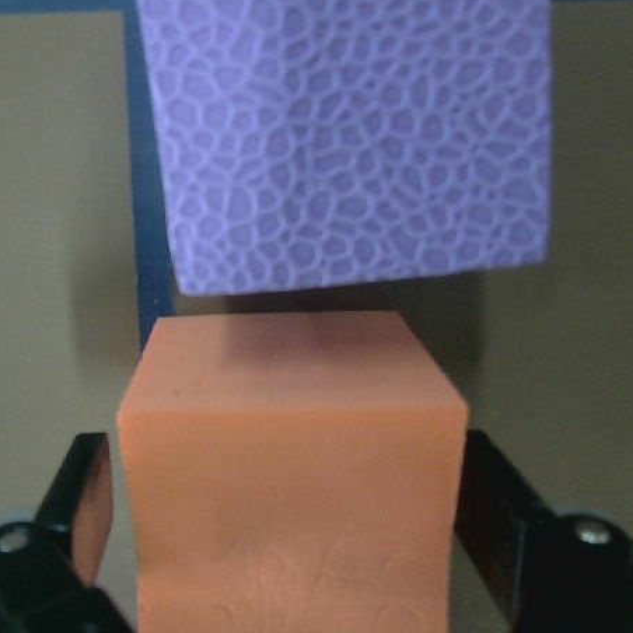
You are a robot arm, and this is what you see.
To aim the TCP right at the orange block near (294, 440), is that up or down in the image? Up
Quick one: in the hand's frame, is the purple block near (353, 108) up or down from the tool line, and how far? Up: 7.8 centimetres
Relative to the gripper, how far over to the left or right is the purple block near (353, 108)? Right: 0.7 centimetres
